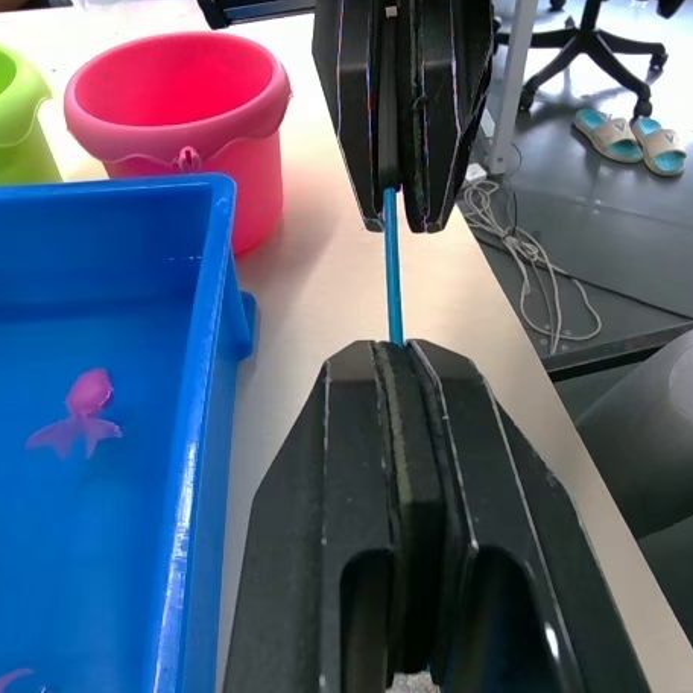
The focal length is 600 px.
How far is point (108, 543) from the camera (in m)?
0.22
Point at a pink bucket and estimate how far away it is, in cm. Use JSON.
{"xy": [193, 101], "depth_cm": 37.8}
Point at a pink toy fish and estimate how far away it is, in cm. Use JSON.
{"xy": [88, 395], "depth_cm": 25.8}
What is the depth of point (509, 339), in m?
0.32
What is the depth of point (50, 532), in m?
0.23
